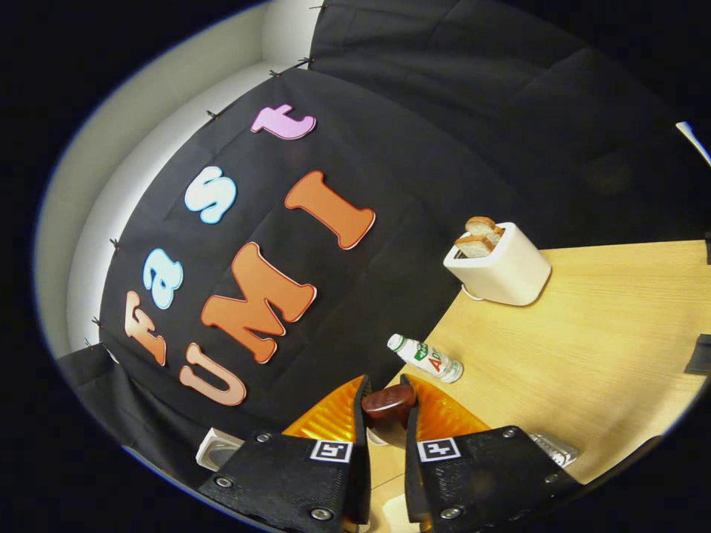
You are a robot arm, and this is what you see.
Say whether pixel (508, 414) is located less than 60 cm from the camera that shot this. yep
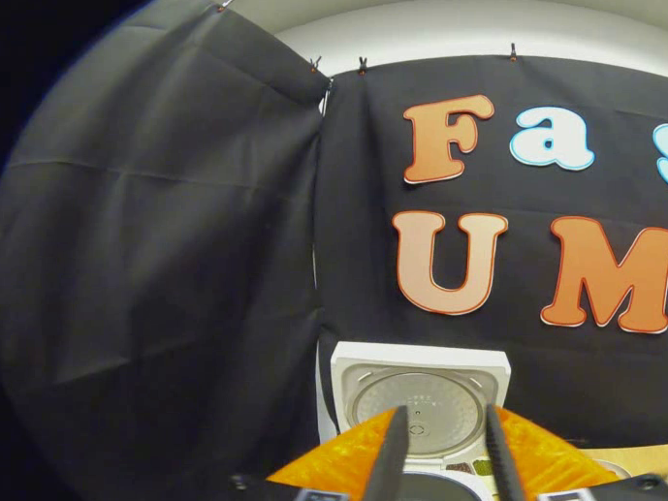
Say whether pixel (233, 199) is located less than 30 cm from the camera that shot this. nope
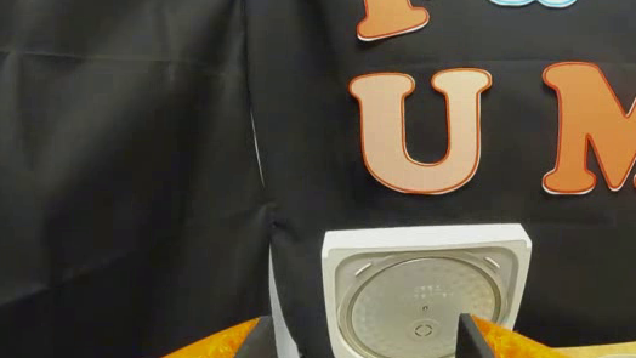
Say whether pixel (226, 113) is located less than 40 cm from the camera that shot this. nope
